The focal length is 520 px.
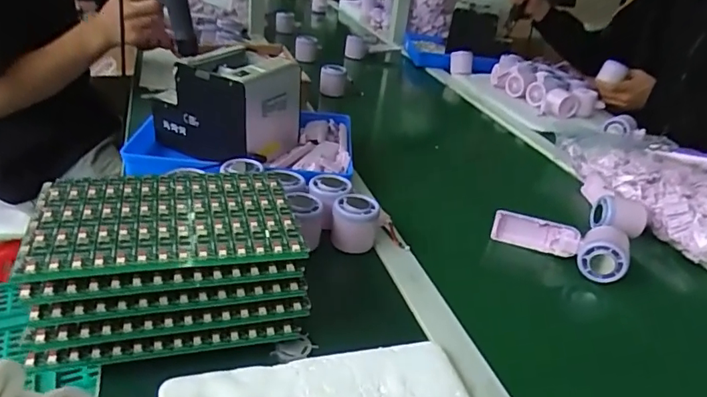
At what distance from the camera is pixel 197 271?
1.419 feet

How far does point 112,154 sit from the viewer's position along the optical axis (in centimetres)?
103.2

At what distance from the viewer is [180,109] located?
0.713m

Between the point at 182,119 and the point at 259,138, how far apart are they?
10.8 centimetres

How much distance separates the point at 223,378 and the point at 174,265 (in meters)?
0.102

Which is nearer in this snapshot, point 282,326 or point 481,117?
point 282,326

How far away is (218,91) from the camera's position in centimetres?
67.2

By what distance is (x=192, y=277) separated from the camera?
1.421 ft

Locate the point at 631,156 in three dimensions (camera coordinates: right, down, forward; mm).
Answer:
(464, -70, 863)

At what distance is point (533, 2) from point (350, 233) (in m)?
1.106

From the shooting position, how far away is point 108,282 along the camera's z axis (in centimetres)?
41.1

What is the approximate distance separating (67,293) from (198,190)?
0.156 meters

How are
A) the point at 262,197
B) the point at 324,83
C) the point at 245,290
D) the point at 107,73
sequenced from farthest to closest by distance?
the point at 107,73 → the point at 324,83 → the point at 262,197 → the point at 245,290

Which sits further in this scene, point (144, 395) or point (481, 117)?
point (481, 117)

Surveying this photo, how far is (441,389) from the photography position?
42.9 cm

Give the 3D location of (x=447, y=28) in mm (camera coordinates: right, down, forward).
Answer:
(283, -509, 1575)

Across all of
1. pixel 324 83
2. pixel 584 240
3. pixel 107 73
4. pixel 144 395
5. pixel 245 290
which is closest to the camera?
pixel 144 395

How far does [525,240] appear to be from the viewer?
0.679m

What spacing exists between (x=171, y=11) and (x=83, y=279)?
480mm

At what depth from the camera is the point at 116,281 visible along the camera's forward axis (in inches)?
16.23

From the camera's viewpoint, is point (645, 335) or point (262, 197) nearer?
point (262, 197)

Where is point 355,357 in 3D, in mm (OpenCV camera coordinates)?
(2, 143, 457)

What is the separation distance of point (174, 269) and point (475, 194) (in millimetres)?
1307
